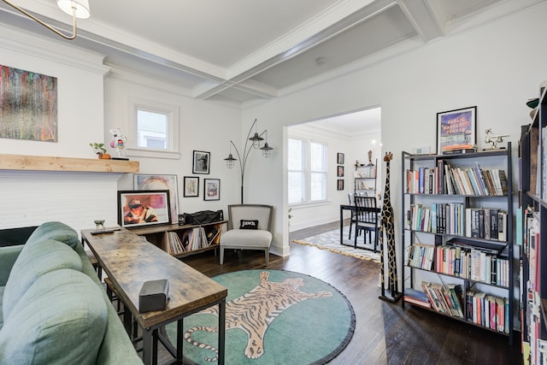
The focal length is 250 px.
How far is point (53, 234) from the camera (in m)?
1.689
